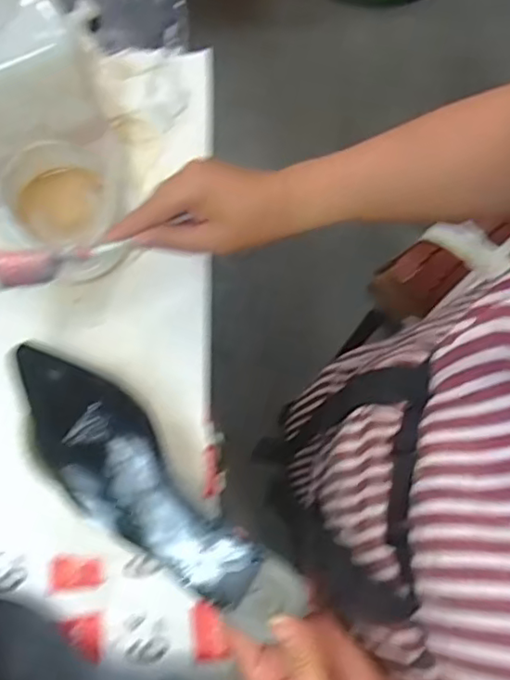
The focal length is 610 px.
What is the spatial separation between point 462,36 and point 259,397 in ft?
4.135

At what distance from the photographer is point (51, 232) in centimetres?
49.2

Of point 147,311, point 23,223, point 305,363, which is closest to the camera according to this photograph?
point 23,223

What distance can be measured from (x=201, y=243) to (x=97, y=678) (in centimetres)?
31.0

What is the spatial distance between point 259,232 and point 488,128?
16.1cm

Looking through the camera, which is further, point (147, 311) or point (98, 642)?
point (147, 311)

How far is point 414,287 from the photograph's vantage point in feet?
2.610

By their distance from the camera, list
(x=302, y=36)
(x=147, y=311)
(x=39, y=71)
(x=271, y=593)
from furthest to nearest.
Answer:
(x=302, y=36) → (x=147, y=311) → (x=39, y=71) → (x=271, y=593)

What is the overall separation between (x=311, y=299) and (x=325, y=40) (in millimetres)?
872

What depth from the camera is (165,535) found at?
0.407 metres

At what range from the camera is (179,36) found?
619 mm

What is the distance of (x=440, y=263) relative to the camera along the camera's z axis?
799 mm

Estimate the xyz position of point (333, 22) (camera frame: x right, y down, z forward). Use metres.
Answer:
(0.222, -0.913, 1.680)

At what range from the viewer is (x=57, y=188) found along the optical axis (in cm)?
50.4

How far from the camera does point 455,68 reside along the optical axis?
5.392 ft

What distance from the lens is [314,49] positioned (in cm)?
162.2

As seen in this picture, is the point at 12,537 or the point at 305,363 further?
the point at 305,363

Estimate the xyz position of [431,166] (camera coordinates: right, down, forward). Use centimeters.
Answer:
(11.6, -11.7, 40.2)

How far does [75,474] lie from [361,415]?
0.644ft

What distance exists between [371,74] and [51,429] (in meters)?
1.538

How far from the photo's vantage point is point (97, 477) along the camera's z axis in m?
0.419

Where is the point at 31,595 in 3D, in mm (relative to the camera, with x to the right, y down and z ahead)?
(-169, 189, 466)

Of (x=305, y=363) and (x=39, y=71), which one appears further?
(x=305, y=363)
